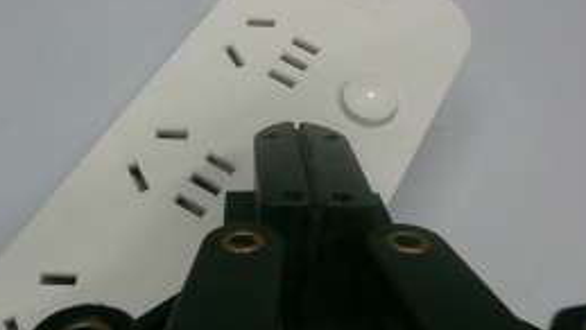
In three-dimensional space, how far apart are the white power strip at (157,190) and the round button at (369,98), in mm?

approx. 60 mm

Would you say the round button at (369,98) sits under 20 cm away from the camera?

yes

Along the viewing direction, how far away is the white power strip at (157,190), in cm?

approx. 11.8 cm

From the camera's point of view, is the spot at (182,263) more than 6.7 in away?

no

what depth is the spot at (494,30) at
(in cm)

approx. 19.2 cm

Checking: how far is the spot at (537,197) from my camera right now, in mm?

approx. 160 mm

